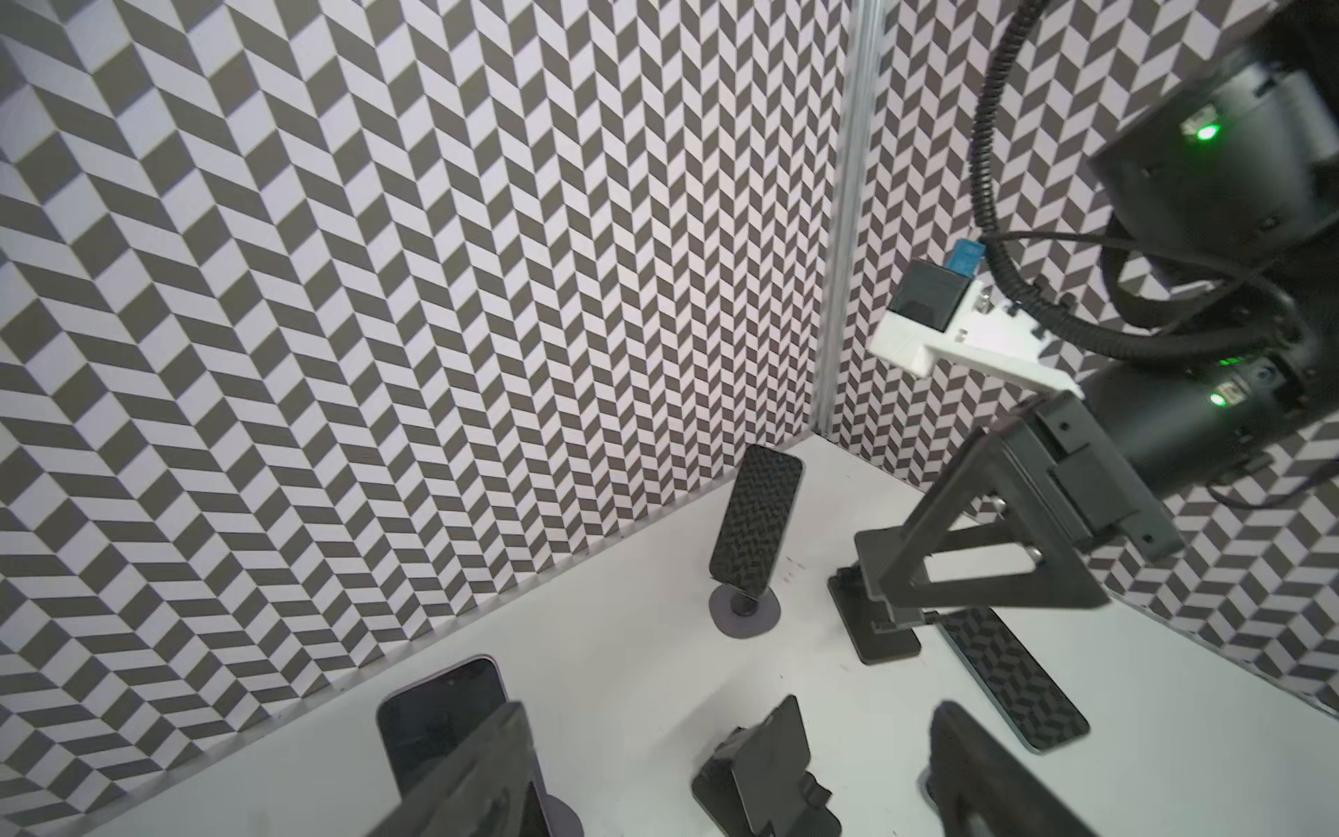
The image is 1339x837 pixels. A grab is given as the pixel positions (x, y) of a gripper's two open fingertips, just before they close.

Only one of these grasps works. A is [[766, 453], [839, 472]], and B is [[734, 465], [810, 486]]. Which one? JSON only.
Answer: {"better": "B", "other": "misses"}

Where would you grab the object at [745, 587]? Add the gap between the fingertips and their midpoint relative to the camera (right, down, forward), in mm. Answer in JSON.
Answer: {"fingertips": [[732, 469], [806, 491]], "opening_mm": 86, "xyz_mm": [53, 23, 516]}

